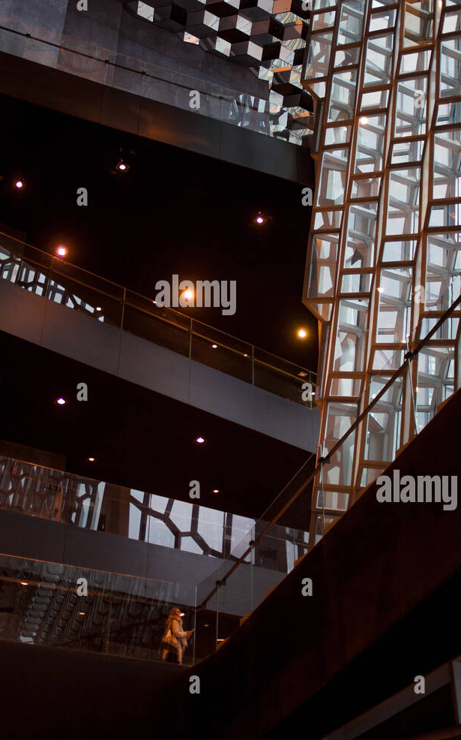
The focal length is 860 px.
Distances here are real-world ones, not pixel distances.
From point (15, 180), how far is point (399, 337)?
8181 millimetres

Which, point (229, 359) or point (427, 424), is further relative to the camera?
point (229, 359)

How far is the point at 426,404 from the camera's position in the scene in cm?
718

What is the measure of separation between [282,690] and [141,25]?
61.5 feet

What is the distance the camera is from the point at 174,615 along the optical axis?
13.0m

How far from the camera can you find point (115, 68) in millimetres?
16540

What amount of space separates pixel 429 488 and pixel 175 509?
46.8 ft

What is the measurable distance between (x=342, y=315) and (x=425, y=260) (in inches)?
88.9

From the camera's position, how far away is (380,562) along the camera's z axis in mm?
7000

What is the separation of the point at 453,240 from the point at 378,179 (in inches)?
112

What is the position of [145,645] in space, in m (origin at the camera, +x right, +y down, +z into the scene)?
(-1.24, 3.98, 12.57)

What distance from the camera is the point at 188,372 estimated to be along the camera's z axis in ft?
56.6

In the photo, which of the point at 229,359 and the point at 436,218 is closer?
the point at 436,218

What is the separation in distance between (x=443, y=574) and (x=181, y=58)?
65.2 feet

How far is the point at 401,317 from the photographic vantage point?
1453 cm

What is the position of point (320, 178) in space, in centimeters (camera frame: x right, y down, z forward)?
(177, -378, 1687)

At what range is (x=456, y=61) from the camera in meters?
14.2

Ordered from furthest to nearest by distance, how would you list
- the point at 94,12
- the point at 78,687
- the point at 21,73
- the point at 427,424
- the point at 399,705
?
the point at 94,12 → the point at 21,73 → the point at 78,687 → the point at 399,705 → the point at 427,424

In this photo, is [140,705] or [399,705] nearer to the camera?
[399,705]

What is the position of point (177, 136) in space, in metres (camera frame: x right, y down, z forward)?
(-1.02, -4.49, 16.31)

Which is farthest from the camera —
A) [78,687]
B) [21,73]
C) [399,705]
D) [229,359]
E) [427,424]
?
[229,359]

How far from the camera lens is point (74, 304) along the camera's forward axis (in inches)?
629

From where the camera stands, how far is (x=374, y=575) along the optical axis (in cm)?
705
